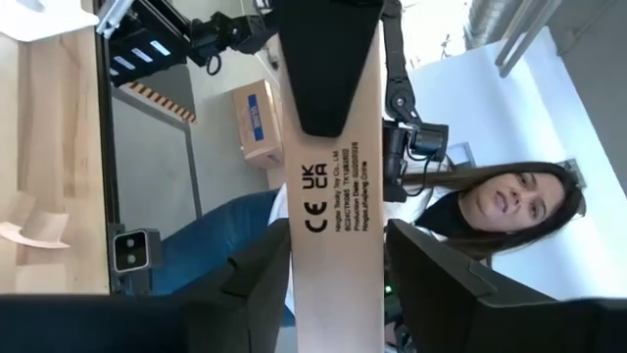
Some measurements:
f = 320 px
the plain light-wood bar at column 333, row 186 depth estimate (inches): 4
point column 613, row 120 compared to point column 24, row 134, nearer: point column 24, row 134
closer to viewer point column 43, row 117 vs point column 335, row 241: point column 335, row 241
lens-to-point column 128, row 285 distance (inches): 15
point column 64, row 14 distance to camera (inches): 13
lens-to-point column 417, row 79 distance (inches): 140
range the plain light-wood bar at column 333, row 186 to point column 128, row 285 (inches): 16
